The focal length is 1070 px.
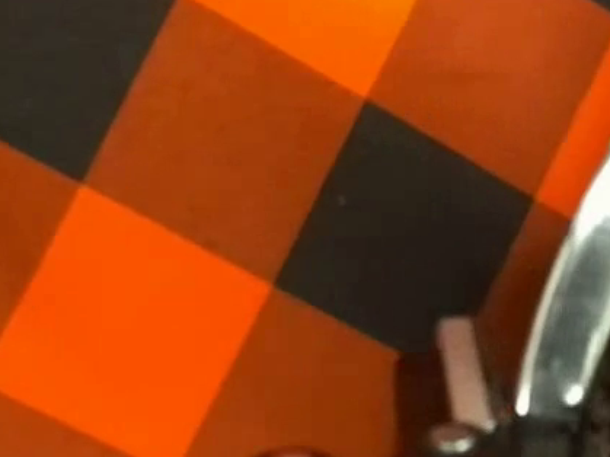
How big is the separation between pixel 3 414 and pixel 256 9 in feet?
0.290

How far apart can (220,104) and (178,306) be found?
0.039 metres

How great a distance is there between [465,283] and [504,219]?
0.049 feet

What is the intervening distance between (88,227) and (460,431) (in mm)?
96

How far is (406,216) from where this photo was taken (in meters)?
0.207

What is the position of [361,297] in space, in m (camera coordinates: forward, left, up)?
(0.207, -0.011, -0.014)

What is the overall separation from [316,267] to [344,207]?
13 mm

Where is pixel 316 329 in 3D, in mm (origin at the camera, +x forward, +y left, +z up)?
(206, -2, -20)

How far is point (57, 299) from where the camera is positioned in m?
0.200

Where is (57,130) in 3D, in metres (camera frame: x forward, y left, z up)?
(0.199, 0.045, 0.018)

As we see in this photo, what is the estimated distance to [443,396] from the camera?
148mm

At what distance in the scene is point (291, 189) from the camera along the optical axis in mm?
205

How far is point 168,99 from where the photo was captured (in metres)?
0.202

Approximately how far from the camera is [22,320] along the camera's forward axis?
19.9cm

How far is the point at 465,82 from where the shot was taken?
0.208m

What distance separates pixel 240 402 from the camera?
0.204m

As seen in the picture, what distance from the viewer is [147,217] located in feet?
0.662
